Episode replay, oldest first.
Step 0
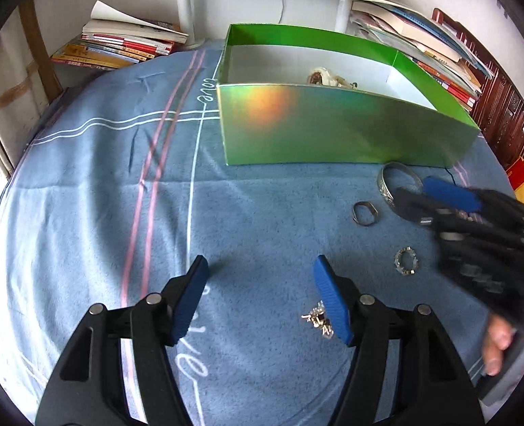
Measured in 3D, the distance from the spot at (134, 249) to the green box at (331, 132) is 16.4 centimeters.
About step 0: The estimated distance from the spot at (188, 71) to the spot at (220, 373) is 36.0 centimeters.
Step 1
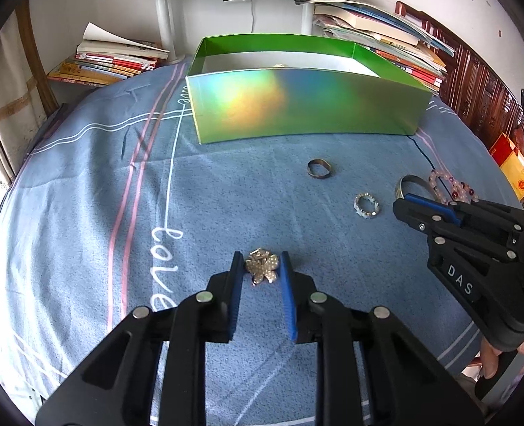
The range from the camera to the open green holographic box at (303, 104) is 16.9 centimeters.
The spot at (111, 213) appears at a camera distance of 14.7 centimeters.
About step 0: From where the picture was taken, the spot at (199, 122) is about 19.1 centimeters away.
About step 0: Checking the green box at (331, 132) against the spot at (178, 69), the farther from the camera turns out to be the spot at (178, 69).
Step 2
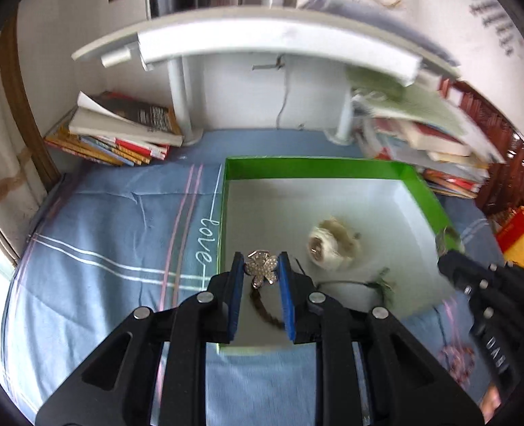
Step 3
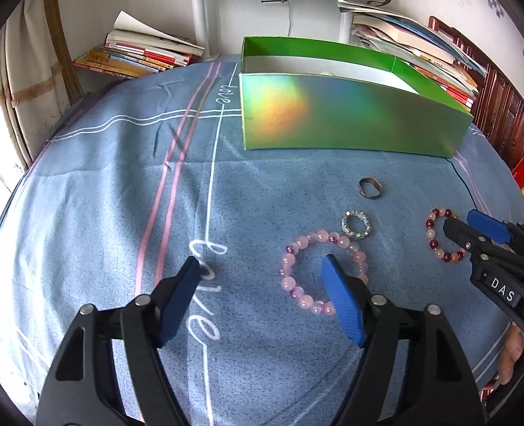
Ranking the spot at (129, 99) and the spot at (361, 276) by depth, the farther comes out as the spot at (129, 99).
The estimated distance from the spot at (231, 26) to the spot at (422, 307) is 63.4 centimeters.
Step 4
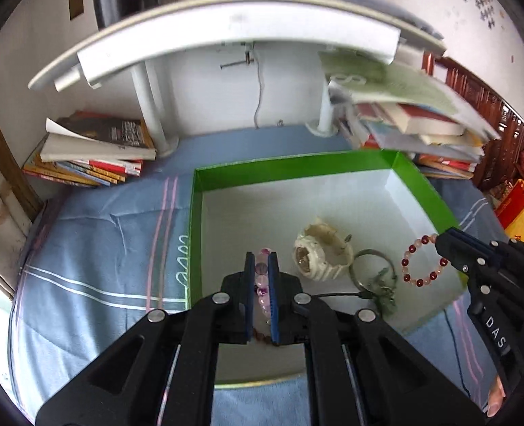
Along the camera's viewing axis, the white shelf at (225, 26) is 9.0 centimeters out.
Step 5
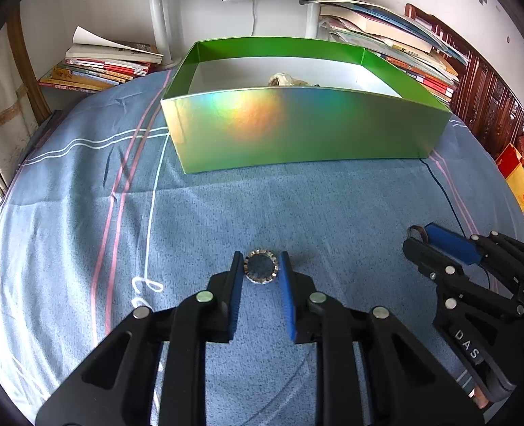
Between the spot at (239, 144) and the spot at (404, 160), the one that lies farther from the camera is the spot at (404, 160).
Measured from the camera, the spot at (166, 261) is 12.9 centimeters away.
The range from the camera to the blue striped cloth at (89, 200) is 15.3 centimeters.
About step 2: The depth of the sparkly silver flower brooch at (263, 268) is 12.4 centimeters.
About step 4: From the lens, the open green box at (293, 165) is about 23.2 centimeters away.
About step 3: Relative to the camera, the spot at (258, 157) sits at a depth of 17.9 centimeters.
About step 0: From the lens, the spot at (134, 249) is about 12.8 centimeters away.
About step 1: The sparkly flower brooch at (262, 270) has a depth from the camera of 12.4 centimeters.
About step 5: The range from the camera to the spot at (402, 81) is 19.3 centimeters.
